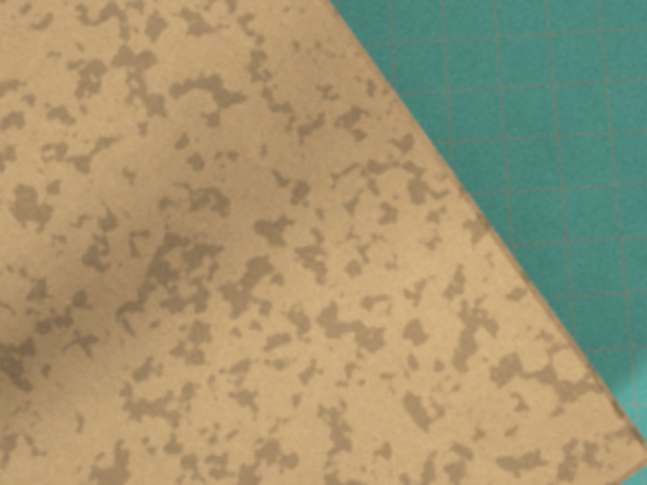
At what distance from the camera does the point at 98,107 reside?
93mm

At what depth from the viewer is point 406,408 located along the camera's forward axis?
0.085 metres

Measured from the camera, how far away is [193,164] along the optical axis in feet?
0.298

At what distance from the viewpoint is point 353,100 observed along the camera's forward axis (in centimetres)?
9.0
